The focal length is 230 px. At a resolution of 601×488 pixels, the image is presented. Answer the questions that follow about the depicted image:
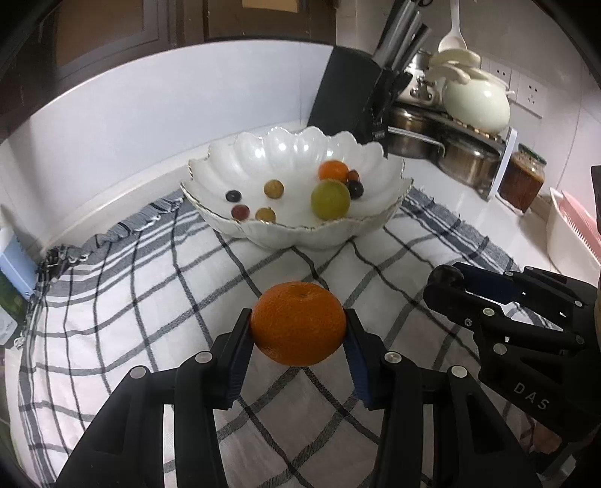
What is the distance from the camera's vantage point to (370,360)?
0.077m

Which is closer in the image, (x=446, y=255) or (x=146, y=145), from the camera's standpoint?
(x=446, y=255)

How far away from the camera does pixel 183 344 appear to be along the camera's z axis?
17.4 centimetres

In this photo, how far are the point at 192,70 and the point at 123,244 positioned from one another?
290 millimetres

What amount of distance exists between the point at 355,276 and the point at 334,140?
0.828ft

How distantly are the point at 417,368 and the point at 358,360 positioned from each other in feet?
0.081

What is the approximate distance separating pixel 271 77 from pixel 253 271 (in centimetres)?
37.5

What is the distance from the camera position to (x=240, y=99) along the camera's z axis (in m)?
0.340

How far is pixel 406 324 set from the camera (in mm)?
187

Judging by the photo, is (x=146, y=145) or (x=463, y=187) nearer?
(x=146, y=145)

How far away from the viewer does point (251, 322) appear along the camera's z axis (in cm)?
10.4

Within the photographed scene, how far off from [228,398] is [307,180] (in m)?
0.328

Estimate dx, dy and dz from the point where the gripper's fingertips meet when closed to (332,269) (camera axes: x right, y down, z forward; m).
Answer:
(0.036, -0.020, 0.103)

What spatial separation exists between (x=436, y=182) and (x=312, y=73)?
0.353 m

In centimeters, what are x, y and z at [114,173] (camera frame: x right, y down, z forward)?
(-29.1, -12.9, 26.3)

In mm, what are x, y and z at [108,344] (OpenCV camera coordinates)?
(-193, 91, 163)

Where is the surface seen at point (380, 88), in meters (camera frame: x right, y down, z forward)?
(0.129, -0.261, 0.274)

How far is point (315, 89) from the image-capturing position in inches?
16.65

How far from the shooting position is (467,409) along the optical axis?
48 mm

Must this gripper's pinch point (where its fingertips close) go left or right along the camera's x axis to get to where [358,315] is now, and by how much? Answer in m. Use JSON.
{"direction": "right", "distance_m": 0.055}

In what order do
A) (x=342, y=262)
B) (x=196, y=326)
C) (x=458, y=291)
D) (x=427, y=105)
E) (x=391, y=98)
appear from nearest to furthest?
1. (x=458, y=291)
2. (x=196, y=326)
3. (x=342, y=262)
4. (x=391, y=98)
5. (x=427, y=105)

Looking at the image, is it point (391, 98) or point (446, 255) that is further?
point (391, 98)

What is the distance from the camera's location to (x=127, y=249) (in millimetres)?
255

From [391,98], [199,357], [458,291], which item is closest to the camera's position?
[199,357]

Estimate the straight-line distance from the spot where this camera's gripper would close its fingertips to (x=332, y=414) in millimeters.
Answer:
85

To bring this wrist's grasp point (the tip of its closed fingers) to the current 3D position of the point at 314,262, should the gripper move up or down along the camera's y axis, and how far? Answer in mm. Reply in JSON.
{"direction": "up", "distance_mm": 27}

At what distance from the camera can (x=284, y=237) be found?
19.4cm
